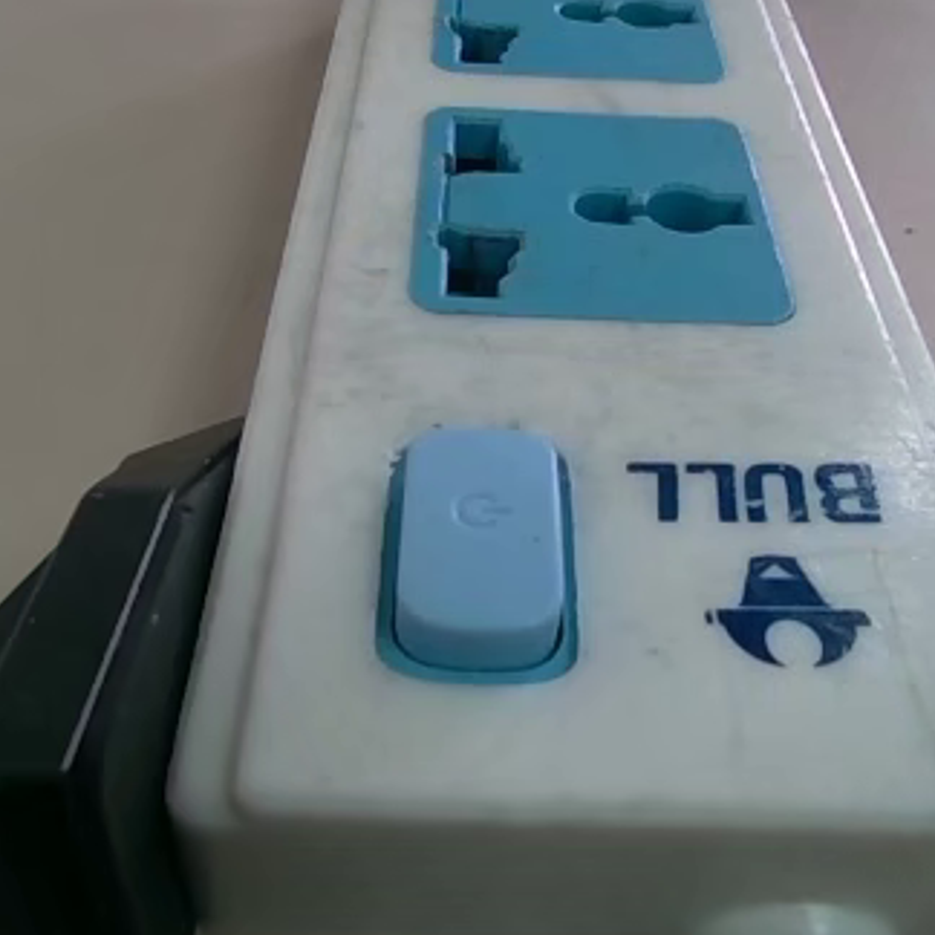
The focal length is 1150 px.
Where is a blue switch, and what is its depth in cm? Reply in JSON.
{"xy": [477, 607], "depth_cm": 7.0}
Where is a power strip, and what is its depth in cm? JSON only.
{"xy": [624, 685], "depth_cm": 7.1}
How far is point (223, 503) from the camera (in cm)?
8.4
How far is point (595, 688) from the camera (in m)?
0.07
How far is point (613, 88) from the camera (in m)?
0.12
